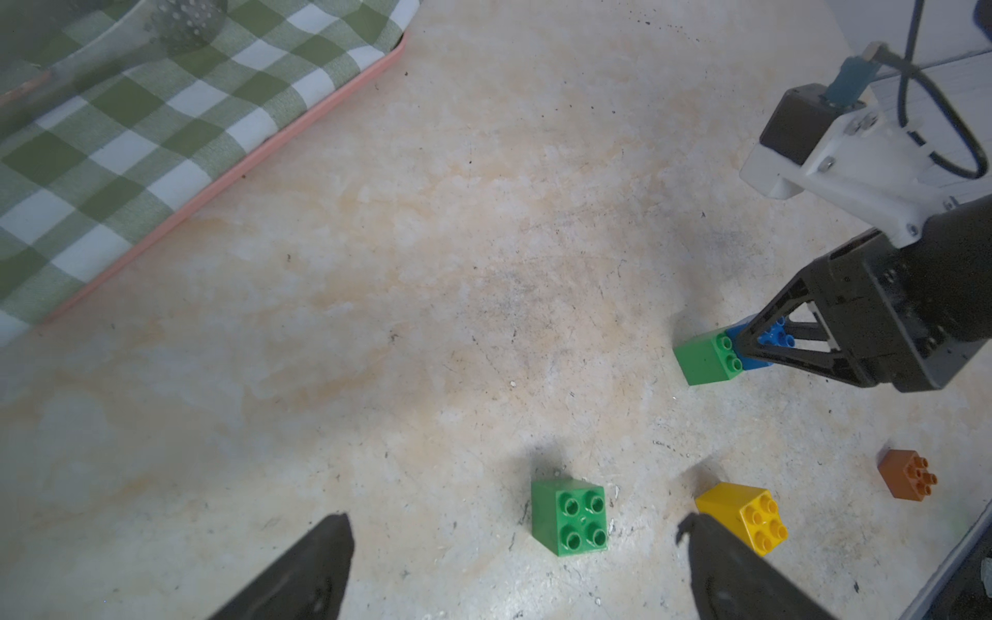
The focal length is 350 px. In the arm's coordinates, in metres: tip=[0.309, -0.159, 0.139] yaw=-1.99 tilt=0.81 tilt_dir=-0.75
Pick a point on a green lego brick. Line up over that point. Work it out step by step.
Green lego brick: pixel (566, 502)
Where the gripper would land: (441, 477)
Error right in the picture ≈ 0.063 m
Error up in the picture ≈ -0.010 m
Picture right, in the arm's axes = (cos(yaw), sin(yaw)) = (cos(-1.99), sin(-1.99)) = (-0.407, -0.913)
Picture up, in the arm's axes = (-sin(yaw), cos(yaw)) = (0.913, -0.407)
Move = error right * picture right + error up * picture up = 0.063 * (-0.407, -0.913) + (-0.010) * (0.913, -0.407) = (-0.035, -0.053) m
Target = tip + move = (0.309, -0.159) + (-0.035, -0.053) = (0.274, -0.212) m
Length of the move = sqrt((-0.035)^2 + (-0.053)^2) = 0.064 m
Lined up to begin with (within 0.02 m)? 0.064 >= 0.02, so no
